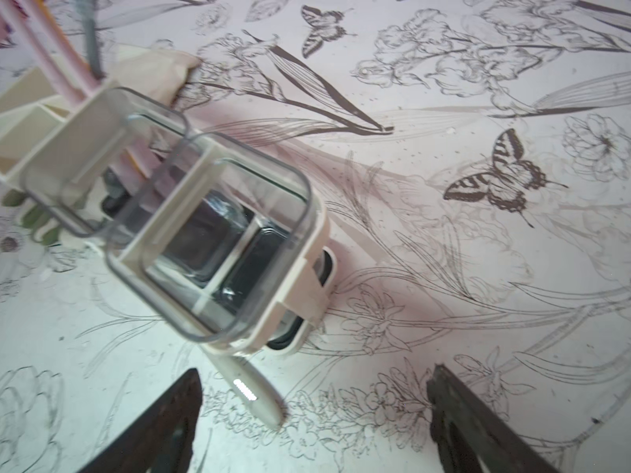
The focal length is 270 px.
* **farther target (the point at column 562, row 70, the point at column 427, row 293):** the point at column 562, row 70
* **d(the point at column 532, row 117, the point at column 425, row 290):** 0.185 metres
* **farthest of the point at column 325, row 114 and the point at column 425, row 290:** the point at column 325, row 114
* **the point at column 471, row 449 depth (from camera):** 0.079 metres
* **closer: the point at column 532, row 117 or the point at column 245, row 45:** the point at column 532, row 117
